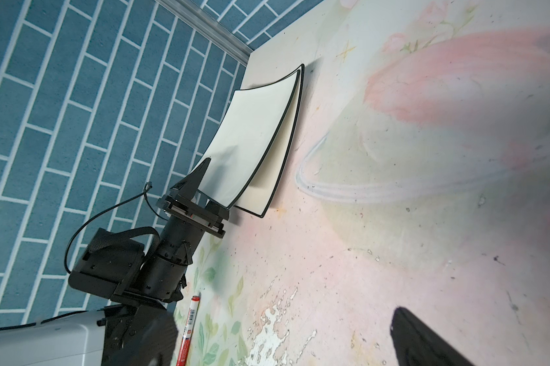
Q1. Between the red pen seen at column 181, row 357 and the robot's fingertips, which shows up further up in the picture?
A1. The robot's fingertips are further up in the picture.

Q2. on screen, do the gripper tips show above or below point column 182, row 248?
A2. In the photo, the gripper tips are below point column 182, row 248.

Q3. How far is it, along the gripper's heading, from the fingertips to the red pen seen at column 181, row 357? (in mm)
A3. The red pen seen at column 181, row 357: 187 mm.

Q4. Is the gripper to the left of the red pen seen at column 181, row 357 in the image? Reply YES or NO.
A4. NO.

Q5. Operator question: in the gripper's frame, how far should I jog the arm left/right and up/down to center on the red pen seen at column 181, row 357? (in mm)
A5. The gripper should go 186 mm to the left and 364 mm down.

